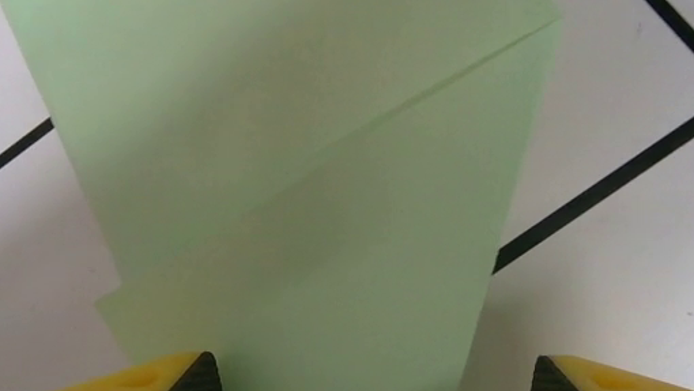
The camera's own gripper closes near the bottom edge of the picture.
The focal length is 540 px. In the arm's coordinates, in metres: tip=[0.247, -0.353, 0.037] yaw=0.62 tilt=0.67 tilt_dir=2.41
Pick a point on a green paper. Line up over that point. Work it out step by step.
Green paper: at (286, 51)
Going straight down, the gripper lands at: (395, 358)
Error right in the image ≈ -0.028 m
Error up in the image ≈ 0.075 m
Image right, in the arm's axes = (cos(yaw), sin(yaw)) = (cos(0.62), sin(0.62)) = (0.814, 0.581)
Image up, in the arm's axes = (-sin(yaw), cos(yaw)) = (-0.581, 0.814)
Move = error right * image right + error up * image up = -0.028 * (0.814, 0.581) + 0.075 * (-0.581, 0.814) = (-0.066, 0.045) m
New position = tip + move = (0.247, -0.353) + (-0.066, 0.045) = (0.181, -0.308) m
Length of the move = sqrt((-0.066)^2 + 0.045^2) = 0.080 m
Lined up before moving (within 0.02 m)? 0.080 >= 0.02, so no
